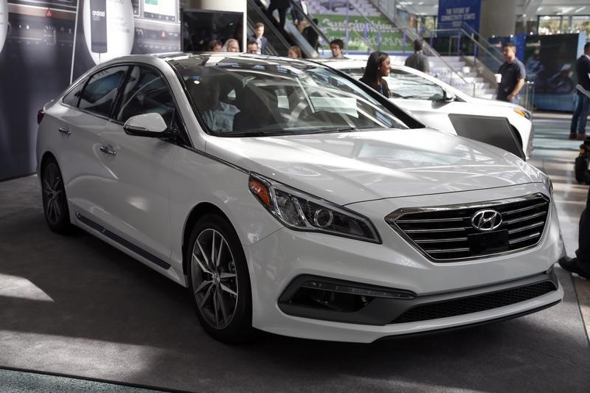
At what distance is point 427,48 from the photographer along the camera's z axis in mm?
21641

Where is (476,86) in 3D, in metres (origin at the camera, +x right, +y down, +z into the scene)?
(5.12, -3.09, 19.59)

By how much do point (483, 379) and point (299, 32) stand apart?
16.0 m

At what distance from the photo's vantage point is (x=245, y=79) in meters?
4.16

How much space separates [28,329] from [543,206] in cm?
272

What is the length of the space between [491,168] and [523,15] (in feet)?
107

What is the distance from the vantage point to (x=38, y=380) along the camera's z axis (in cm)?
309

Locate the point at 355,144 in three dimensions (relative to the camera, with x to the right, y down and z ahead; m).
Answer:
(0.32, -0.27, 3.69)

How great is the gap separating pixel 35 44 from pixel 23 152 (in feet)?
4.30

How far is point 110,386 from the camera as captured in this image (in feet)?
9.92

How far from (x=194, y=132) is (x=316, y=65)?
4.77 ft

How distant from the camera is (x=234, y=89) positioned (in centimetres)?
404

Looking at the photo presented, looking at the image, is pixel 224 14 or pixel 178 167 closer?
pixel 178 167

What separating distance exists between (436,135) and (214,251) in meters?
1.59

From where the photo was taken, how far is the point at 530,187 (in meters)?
3.33

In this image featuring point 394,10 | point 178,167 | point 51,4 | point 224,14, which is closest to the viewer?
point 178,167

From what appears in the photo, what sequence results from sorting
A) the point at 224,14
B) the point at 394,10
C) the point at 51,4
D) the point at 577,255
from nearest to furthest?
the point at 577,255
the point at 51,4
the point at 224,14
the point at 394,10

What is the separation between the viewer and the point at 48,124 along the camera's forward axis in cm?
545

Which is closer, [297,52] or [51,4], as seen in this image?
[51,4]

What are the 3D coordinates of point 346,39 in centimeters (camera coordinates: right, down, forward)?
(160, -491, 2175)

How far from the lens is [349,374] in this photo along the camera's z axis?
316cm

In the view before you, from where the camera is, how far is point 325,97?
4309mm

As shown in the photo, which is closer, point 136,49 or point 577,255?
point 577,255
